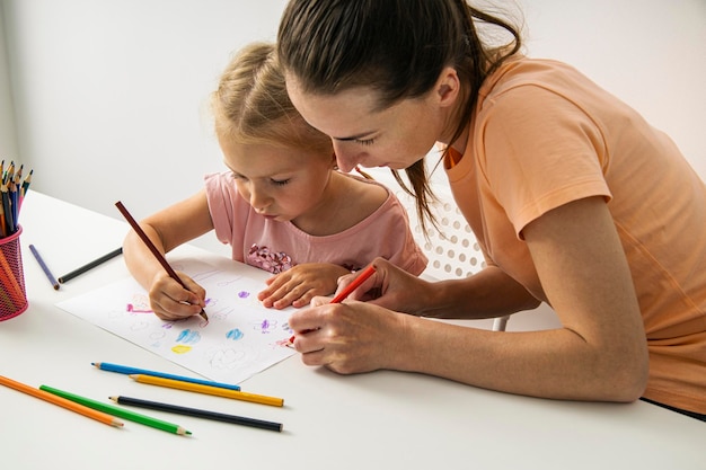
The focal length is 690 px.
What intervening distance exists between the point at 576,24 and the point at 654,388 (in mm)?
870

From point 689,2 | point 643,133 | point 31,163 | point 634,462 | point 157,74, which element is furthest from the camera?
point 31,163

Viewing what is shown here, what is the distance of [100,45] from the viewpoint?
2488 mm

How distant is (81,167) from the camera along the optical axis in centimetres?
279

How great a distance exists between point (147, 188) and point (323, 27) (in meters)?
1.96

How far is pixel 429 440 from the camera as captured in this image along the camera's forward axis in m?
0.72

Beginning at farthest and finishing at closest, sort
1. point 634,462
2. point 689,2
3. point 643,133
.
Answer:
point 689,2 > point 643,133 > point 634,462

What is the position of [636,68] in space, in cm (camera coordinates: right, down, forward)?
(58, -34, 141)

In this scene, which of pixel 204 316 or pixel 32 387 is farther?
pixel 204 316

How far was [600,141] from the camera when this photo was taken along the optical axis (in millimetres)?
764

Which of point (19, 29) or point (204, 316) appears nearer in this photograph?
point (204, 316)

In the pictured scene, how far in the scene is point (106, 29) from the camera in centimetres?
244

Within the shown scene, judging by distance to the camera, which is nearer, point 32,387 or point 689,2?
point 32,387

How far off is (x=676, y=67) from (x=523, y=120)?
2.57ft

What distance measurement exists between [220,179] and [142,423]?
0.66 meters

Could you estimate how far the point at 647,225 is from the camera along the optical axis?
2.68ft

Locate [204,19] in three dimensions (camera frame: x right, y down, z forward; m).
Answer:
(-0.46, -0.67, 2.13)

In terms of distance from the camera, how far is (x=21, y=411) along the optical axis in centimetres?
74

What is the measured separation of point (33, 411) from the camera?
0.74 m

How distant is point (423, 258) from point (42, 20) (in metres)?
2.07

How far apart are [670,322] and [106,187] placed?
234 cm

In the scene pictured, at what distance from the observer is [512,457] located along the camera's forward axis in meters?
0.70

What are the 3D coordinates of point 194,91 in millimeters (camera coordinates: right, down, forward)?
(-518, -468, 2258)
